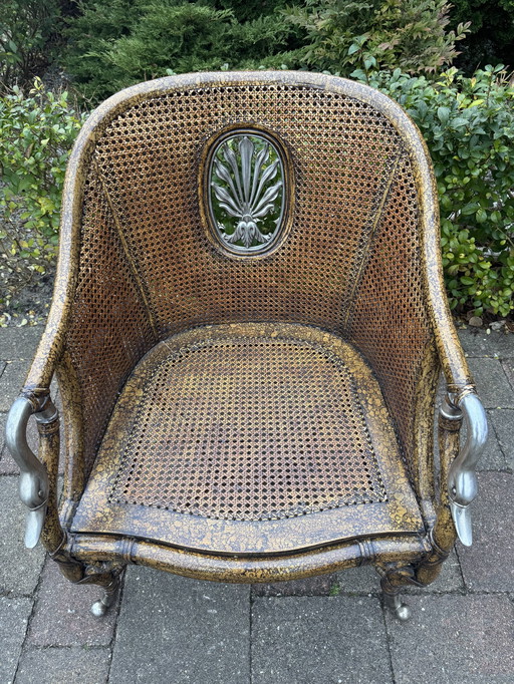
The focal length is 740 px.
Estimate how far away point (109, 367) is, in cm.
117.8
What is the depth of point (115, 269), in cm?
119.5
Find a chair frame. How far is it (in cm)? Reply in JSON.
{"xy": [247, 569], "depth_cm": 101.3}
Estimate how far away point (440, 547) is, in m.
1.011
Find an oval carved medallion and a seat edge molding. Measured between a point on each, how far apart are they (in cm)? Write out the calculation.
Oval carved medallion: at (246, 192), depth ≈ 124.7 cm
Seat edge molding: at (248, 565), depth ≈ 101.6 cm
Offset in the image plane ≈ 55.9 cm
Depth offset = 124.7 - 101.6 = 23.1 cm
Straight-line distance = sqrt(offset in the image plane^2 + depth offset^2) = sqrt(55.9^2 + 23.1^2) = 60.5 cm
